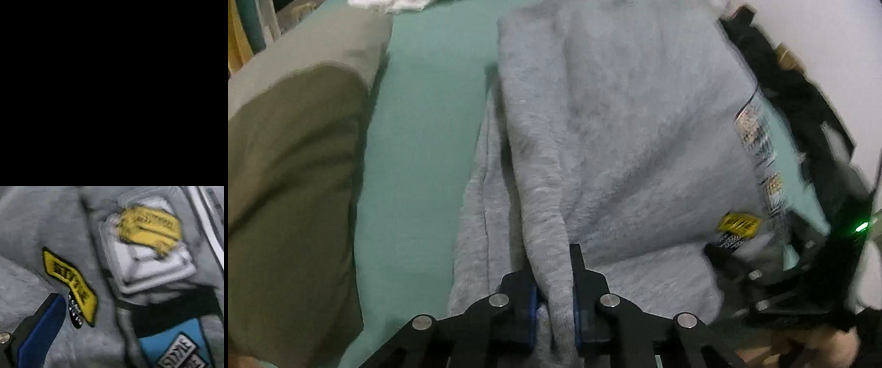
<question>i need the depth for pixel column 37, row 363
A rough figure will do.</question>
<answer>8cm</answer>
<question>How far from the camera would you say pixel column 46, row 340 is? A rough figure will do.</question>
<answer>9cm</answer>
<question>I need to know if pixel column 43, row 335 is closer than 15cm to the camera.</question>
<answer>Yes</answer>
<question>What depth would a depth sensor at the camera report for pixel column 34, row 350? A rough figure will do.</question>
<answer>8cm</answer>
<question>What is the distance between pixel column 34, row 350 and pixel column 43, row 335, measured point to point? A rough figure will do.</question>
<answer>1cm</answer>
<question>What distance is pixel column 11, row 341 from the camera at? A rough figure will do.</question>
<answer>7cm</answer>
